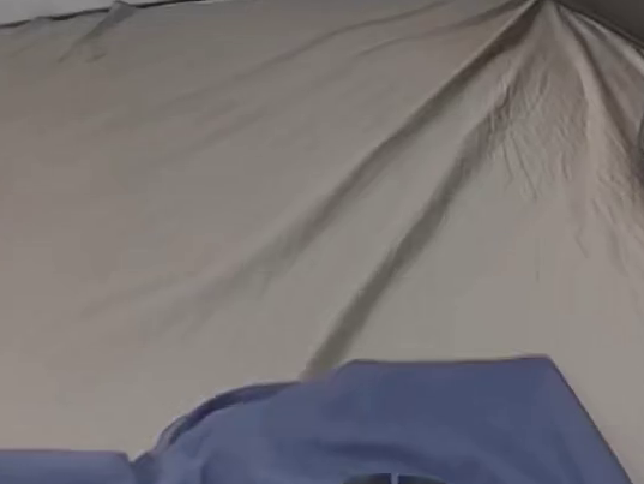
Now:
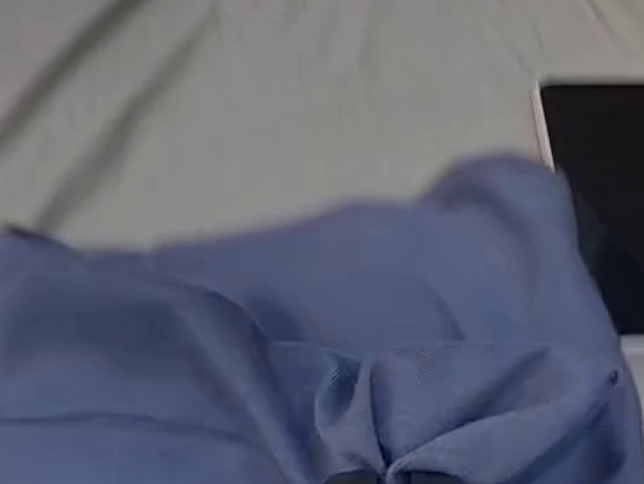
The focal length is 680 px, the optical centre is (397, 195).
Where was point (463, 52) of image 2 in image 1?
out of view
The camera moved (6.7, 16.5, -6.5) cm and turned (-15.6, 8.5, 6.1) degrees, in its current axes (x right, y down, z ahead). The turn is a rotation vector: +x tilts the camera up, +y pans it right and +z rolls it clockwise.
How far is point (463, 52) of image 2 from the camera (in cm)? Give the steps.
Same point in image 1: out of view, so can't triangulate
Estimated depth ≈ 35.3 cm
